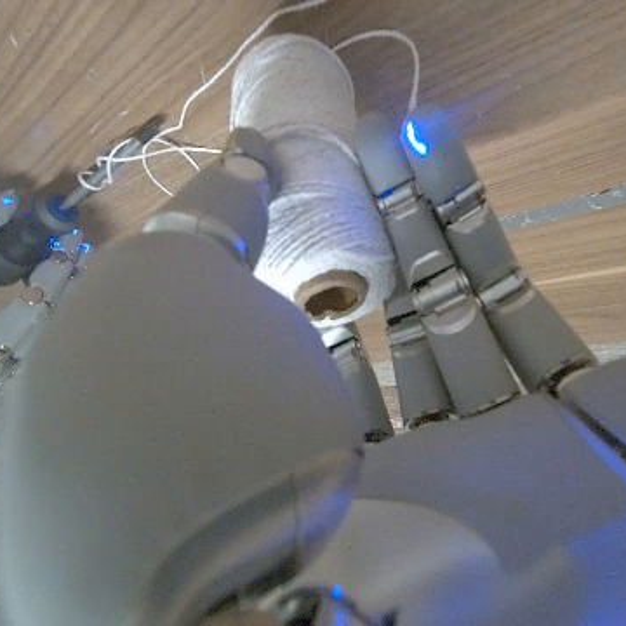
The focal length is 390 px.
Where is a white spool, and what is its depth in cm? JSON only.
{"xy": [327, 261], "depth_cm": 11.1}
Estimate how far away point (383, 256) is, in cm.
11.6
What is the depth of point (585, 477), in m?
0.057
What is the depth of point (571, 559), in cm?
5.2
